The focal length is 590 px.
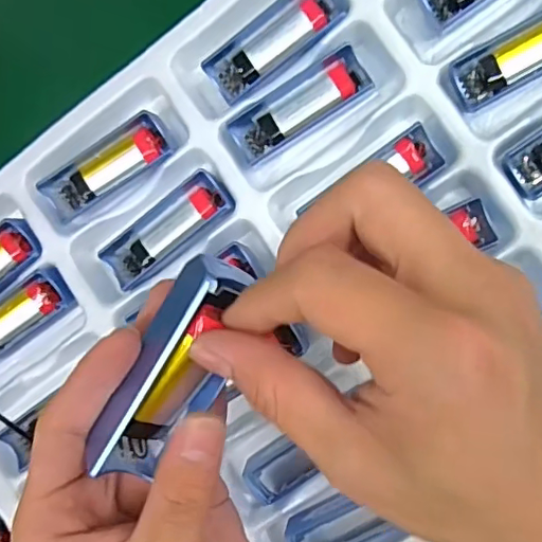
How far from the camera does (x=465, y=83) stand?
0.308 m

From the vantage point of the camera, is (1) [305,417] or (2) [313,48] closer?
(1) [305,417]

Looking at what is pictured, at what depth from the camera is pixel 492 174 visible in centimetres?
29.4

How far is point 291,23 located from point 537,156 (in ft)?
0.489

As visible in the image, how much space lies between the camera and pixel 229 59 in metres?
0.340

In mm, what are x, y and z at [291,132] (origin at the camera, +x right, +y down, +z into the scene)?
(13, -76, 330)

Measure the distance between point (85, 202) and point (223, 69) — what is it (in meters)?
0.112

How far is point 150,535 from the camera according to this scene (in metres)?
0.193

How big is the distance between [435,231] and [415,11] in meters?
0.221

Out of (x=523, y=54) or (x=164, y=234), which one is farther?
(x=164, y=234)

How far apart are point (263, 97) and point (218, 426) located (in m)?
0.200

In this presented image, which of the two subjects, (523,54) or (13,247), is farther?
(13,247)

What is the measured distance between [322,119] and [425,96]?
0.184 ft

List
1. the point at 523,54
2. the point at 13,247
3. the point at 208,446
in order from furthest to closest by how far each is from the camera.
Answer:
the point at 13,247, the point at 523,54, the point at 208,446

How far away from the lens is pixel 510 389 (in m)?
0.139

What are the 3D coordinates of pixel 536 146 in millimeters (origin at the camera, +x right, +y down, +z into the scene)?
(136, -64, 294)

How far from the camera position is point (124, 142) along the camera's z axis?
1.158 ft

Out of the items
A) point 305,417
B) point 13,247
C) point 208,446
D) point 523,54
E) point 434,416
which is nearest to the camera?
point 434,416

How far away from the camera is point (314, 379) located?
0.169 meters

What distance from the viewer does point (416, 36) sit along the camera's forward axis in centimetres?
32.6

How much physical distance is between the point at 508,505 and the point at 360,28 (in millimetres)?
255

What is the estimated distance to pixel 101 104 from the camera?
36.0 centimetres

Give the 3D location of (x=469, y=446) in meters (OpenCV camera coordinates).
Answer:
(0.048, 0.042, 0.136)
